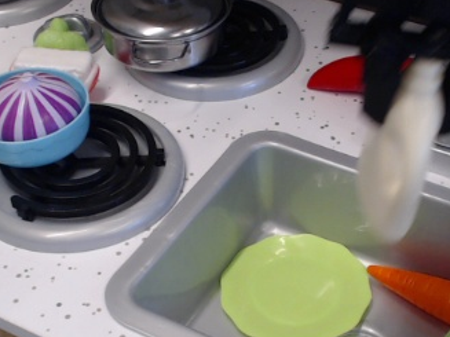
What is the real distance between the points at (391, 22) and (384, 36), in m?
0.007
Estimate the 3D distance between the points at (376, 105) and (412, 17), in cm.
5.1
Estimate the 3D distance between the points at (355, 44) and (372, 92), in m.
0.03
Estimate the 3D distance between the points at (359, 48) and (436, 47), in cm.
3.5
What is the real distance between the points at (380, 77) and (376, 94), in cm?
1.1
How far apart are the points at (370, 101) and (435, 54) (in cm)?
3.7
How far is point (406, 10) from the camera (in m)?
0.36
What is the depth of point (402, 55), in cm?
37.5
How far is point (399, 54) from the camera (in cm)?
37.4
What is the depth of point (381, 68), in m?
0.38
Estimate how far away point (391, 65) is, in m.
0.38
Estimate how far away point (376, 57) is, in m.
0.38
